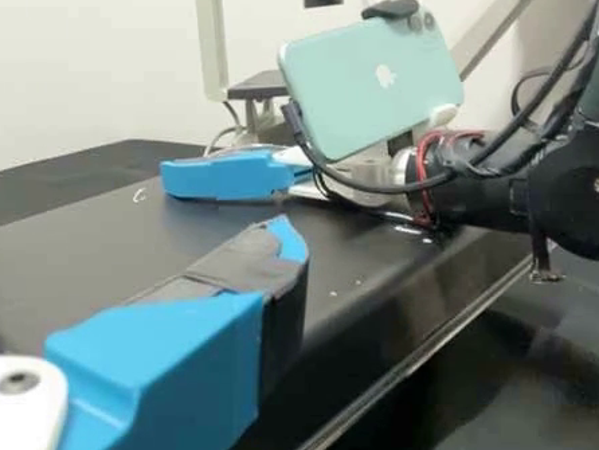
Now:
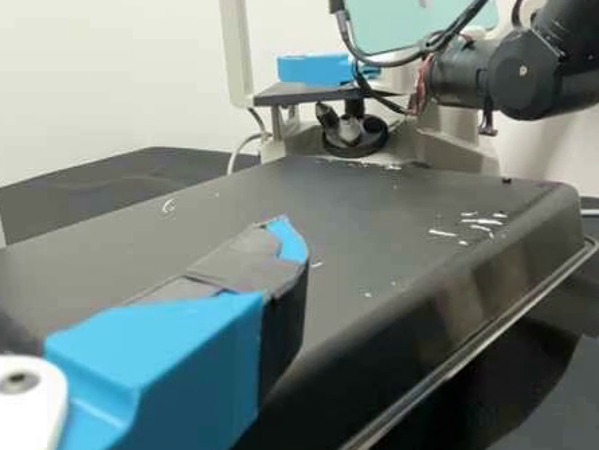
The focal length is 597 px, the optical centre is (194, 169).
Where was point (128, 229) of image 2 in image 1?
[97, 224]
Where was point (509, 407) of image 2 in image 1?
[468, 402]
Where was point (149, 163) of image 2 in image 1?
[124, 154]
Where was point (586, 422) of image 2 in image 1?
[541, 417]
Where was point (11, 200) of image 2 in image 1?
out of view
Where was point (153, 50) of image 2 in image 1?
[129, 40]
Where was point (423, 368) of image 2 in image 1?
[384, 366]
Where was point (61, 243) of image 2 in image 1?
[29, 238]
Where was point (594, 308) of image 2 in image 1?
[552, 304]
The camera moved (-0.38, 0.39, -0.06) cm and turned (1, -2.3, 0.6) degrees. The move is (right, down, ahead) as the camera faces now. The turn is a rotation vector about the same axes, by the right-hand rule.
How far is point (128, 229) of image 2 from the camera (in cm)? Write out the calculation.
Same point in image 1: (97, 224)
Lens distortion: small
Corrected for the turn = (97, 224) rotated by (-1, 2.3, -0.6) degrees = (122, 235)
Parallax in x = 122 - 128 = -6 px, too small to triangulate
Estimated depth ≈ 40.6 cm
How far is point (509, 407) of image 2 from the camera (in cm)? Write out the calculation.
Same point in image 1: (468, 402)
Lens distortion: too large to triangulate
Estimated depth ≈ 31.2 cm
